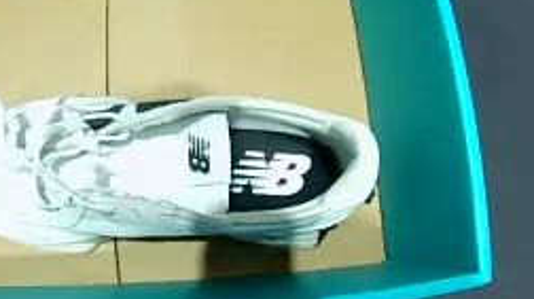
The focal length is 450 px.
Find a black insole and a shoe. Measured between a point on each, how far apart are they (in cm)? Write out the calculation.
Black insole: at (280, 168), depth: about 29.6 cm
Shoe: at (73, 172), depth: about 24.1 cm
Offset across the image: about 12.0 cm
Depth offset = 29.6 - 24.1 = 5.5 cm
Straight-line distance = sqrt(offset across the image^2 + depth offset^2) = sqrt(12.0^2 + 5.5^2) = 13.2 cm
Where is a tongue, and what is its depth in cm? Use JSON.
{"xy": [176, 162], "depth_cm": 24.0}
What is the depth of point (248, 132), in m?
0.291
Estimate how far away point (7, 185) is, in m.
0.248
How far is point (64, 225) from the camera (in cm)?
24.8
